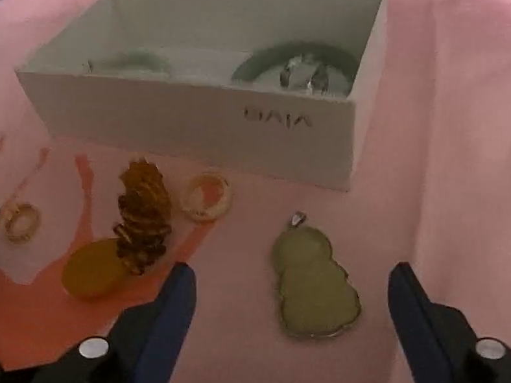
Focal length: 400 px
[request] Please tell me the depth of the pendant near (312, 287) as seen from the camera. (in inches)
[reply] Depth: 5.3 inches.
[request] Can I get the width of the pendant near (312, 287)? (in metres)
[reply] About 0.025 metres.
